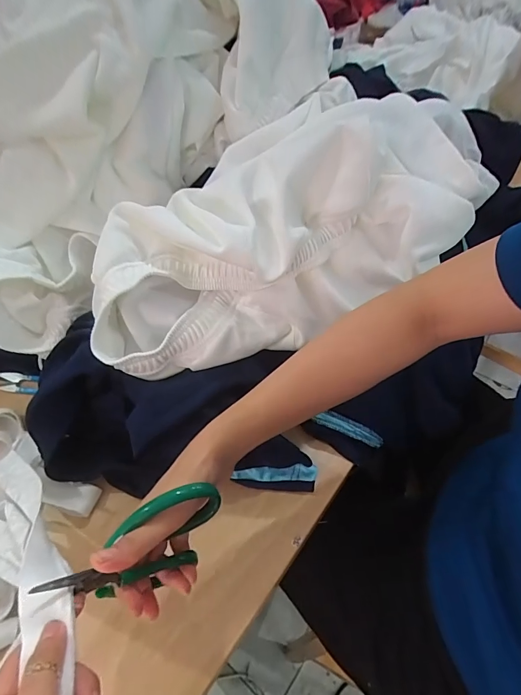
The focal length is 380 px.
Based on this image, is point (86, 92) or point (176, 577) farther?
point (86, 92)

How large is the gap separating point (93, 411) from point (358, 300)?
1.044 feet

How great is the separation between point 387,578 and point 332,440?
0.576ft

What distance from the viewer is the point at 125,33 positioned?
0.414 metres

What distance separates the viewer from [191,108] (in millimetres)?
457

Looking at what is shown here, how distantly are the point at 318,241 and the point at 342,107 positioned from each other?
0.159 metres

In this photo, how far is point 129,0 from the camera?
41.0 cm

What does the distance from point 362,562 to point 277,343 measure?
0.284 meters

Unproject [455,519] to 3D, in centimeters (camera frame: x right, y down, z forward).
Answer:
(18.6, 16.4, 36.2)

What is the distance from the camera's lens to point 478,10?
127.9 centimetres

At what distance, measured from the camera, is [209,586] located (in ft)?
1.193

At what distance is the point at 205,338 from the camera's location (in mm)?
399

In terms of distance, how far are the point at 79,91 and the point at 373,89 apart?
532 mm

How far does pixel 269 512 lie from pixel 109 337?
0.247m

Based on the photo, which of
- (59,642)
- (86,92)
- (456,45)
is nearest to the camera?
(59,642)

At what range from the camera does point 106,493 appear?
42.3 cm

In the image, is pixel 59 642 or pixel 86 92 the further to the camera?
pixel 86 92

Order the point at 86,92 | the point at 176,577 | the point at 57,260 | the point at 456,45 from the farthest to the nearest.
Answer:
the point at 456,45
the point at 57,260
the point at 86,92
the point at 176,577

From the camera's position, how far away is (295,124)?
1.431 ft

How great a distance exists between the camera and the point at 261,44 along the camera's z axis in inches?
18.57

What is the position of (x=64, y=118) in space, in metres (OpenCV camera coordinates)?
(-0.213, -0.248, 0.412)

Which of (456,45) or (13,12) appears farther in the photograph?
(456,45)

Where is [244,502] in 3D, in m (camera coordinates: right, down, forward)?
(-0.017, 0.167, 0.409)
